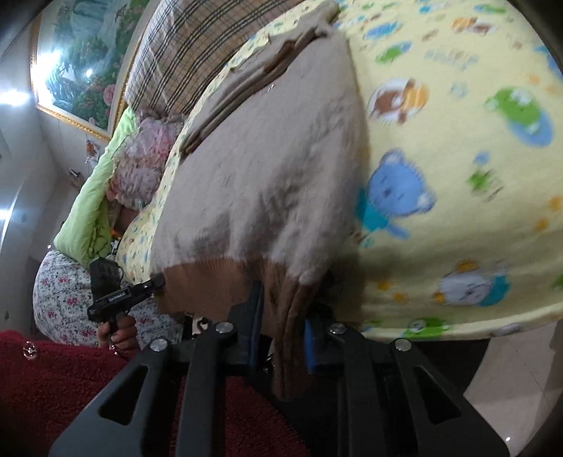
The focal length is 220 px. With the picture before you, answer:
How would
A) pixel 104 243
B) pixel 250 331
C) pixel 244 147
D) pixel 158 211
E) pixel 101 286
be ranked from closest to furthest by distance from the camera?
pixel 250 331 < pixel 244 147 < pixel 101 286 < pixel 158 211 < pixel 104 243

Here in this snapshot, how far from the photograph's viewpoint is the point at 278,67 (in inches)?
9.88

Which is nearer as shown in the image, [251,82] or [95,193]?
[251,82]

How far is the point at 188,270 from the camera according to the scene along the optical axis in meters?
0.227

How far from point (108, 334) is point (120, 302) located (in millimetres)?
96

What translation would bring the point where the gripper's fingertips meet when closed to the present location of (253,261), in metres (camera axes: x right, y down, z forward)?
(-0.019, -0.018, 0.012)

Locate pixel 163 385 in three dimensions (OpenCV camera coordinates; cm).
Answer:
(-4.0, 5.2, 5.3)

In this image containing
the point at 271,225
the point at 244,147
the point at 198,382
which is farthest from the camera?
the point at 244,147

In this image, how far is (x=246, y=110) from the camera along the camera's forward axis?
27.8cm

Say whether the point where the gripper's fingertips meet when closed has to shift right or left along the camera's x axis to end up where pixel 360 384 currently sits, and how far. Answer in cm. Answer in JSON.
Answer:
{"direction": "right", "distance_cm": 2.3}

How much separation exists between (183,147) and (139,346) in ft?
1.472

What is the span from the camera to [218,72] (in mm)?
568

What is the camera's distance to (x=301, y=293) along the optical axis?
3.80 inches

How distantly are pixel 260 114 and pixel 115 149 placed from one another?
2.700 ft

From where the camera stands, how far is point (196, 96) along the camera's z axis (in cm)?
66.5

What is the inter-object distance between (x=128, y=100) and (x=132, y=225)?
0.583 meters

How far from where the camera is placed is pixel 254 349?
7.3 centimetres

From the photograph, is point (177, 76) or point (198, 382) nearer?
point (198, 382)

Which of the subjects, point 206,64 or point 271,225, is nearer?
point 271,225

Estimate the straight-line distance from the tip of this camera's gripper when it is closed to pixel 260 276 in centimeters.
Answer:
1.7

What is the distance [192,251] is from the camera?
219 mm

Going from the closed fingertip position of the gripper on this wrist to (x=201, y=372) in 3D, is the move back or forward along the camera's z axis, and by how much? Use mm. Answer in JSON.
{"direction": "back", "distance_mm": 75}

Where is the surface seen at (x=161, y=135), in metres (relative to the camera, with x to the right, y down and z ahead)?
(-0.482, -0.393, 0.722)

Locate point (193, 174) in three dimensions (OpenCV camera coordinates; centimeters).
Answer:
(-15.0, -9.9, 34.2)

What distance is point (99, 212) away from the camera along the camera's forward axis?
60.8 cm
